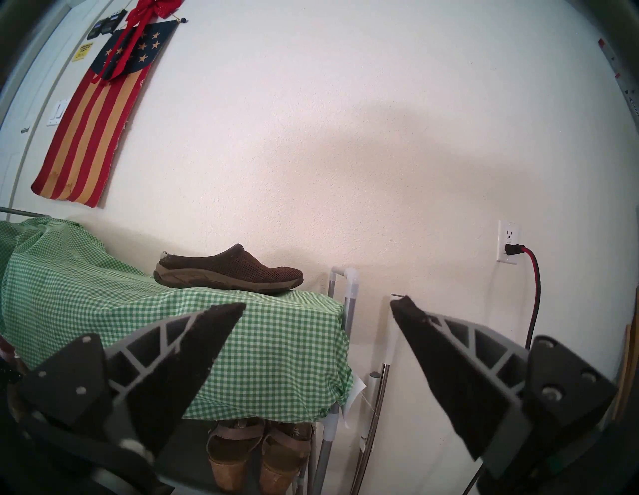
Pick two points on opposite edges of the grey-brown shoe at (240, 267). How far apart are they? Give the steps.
Real size ≈ 25.0 cm
Endpoints: (158, 262), (301, 272)
Apparent size = √((301 - 158)² + (272 - 262)²) = 143 px
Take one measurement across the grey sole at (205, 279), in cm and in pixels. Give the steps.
Real size ≈ 23.0 cm
Endpoints: (153, 274), (291, 288)
Apparent size = √((291 - 153)² + (288 - 274)²) = 139 px
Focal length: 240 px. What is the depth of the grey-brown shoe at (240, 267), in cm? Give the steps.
Depth = focal length × real size / apparent size = 240 × 25.0 / 143 = 42.0 cm
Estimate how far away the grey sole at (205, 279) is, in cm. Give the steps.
Depth = focal length × real size / apparent size = 240 × 23.0 / 139 = 39.7 cm
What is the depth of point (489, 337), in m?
0.071
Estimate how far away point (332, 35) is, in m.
0.676
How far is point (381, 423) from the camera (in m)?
0.546
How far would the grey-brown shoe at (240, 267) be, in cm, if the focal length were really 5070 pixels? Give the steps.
Depth = focal length × real size / apparent size = 5070 × 25.0 / 143 = 886.4 cm
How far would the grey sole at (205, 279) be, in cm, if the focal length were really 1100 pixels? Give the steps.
Depth = focal length × real size / apparent size = 1100 × 23.0 / 139 = 182.0 cm
